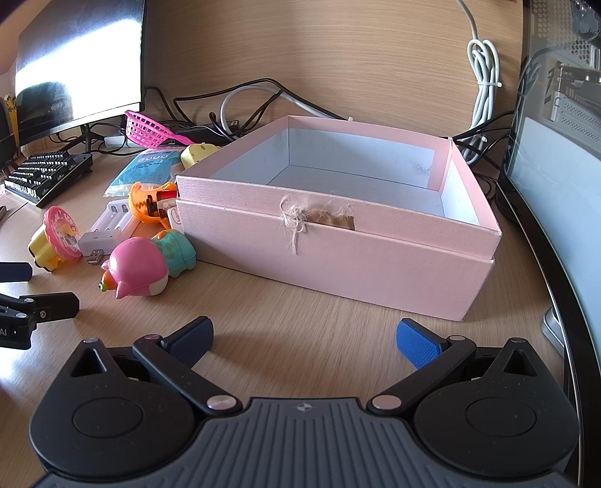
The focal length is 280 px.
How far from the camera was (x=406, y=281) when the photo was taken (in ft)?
0.487

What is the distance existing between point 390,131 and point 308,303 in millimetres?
213

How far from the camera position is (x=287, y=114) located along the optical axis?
417 millimetres

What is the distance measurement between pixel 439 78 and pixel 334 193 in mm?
241

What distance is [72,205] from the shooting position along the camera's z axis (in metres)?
0.287

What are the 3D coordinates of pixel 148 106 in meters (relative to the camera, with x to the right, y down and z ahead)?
(-0.338, -0.326, 0.479)

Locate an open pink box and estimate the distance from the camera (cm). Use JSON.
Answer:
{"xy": [338, 240], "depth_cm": 14.6}

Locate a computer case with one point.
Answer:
[564,131]

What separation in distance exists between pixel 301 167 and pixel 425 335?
0.262 m

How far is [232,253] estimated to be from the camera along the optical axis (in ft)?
0.596

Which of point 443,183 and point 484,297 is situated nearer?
point 484,297

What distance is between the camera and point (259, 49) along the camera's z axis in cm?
35.9

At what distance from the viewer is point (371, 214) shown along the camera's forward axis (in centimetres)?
13.4

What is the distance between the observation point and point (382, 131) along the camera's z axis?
0.274 meters

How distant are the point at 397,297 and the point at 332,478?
132mm

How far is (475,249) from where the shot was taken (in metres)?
0.123

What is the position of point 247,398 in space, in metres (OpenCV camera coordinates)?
(-0.027, 0.069, 0.121)

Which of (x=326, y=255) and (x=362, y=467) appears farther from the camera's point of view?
(x=326, y=255)

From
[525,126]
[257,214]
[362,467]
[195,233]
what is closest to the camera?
[362,467]
